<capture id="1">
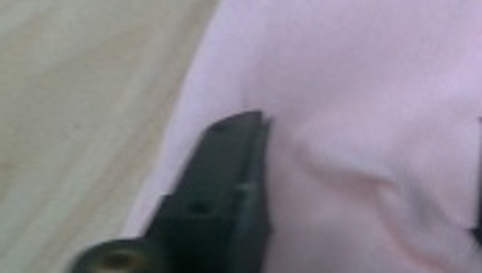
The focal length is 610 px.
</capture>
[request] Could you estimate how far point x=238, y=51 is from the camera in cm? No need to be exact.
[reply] 10
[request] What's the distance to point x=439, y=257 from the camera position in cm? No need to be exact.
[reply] 9
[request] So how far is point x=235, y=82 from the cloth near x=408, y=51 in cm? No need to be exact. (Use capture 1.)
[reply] 3
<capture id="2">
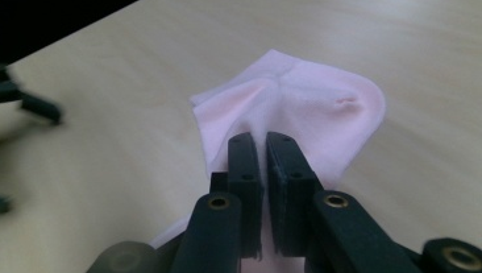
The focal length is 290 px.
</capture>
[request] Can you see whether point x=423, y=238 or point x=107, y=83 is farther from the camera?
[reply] point x=107, y=83
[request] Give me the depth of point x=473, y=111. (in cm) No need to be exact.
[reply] 23
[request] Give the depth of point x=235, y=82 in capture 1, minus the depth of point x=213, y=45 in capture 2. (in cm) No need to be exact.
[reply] -23
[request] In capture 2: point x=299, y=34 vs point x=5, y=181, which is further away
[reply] point x=299, y=34
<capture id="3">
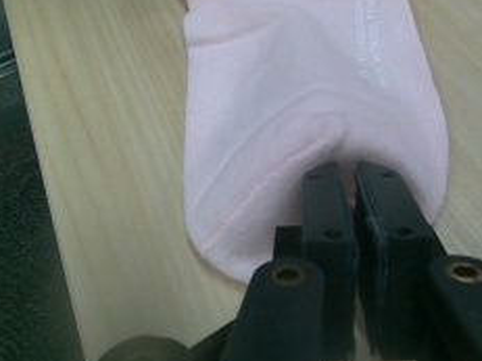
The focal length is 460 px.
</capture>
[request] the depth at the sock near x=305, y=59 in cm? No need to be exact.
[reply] 13
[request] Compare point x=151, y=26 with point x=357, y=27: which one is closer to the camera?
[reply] point x=357, y=27
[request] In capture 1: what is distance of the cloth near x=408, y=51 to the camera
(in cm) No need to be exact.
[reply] 10
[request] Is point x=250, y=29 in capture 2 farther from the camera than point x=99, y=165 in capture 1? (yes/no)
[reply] Yes
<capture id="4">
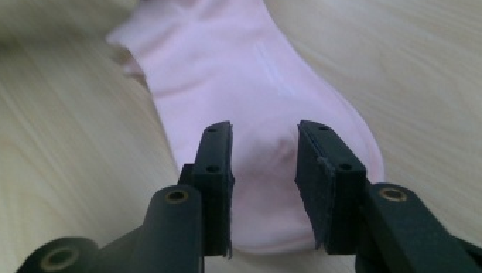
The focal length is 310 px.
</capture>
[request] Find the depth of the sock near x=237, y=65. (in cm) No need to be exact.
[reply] 17
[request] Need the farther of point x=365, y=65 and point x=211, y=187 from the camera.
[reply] point x=365, y=65
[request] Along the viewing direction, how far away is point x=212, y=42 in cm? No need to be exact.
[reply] 18
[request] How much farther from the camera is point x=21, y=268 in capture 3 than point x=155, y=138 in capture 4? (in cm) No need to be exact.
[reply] 8
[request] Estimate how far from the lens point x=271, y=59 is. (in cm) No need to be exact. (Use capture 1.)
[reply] 10
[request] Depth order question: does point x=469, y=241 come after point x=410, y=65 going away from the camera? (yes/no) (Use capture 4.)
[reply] No
